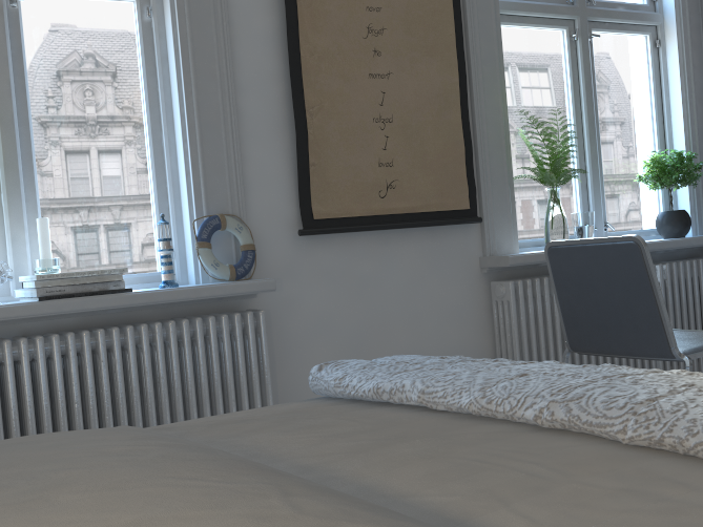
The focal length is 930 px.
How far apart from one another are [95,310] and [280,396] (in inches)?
29.9

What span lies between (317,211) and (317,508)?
254 cm

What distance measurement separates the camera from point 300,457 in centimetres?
123

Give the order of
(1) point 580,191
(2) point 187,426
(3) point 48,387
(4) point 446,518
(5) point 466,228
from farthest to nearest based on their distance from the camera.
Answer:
(1) point 580,191 → (5) point 466,228 → (3) point 48,387 → (2) point 187,426 → (4) point 446,518

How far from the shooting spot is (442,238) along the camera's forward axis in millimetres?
3579

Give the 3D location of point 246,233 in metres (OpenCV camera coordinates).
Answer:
(-0.35, -0.10, 3.13)

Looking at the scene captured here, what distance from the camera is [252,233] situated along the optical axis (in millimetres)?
3196

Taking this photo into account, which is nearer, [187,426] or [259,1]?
[187,426]

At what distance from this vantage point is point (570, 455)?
3.49 ft

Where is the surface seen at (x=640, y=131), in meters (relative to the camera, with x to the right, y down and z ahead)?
(1.35, -0.61, 4.29)

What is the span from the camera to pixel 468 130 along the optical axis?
3609mm

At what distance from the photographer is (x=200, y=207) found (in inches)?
122

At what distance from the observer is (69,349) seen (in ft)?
9.02

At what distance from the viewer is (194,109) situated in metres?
3.09

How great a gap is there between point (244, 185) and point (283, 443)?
195 centimetres

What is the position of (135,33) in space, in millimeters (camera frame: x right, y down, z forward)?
(-719, -767, 3147)

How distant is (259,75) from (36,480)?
245cm

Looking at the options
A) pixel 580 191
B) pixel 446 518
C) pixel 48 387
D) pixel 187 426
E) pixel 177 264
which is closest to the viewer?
pixel 446 518

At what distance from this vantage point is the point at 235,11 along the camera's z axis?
3.19 metres

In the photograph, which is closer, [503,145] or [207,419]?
[207,419]

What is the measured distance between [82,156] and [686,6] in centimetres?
283

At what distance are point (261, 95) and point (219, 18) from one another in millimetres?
286

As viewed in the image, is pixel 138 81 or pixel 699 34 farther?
pixel 699 34
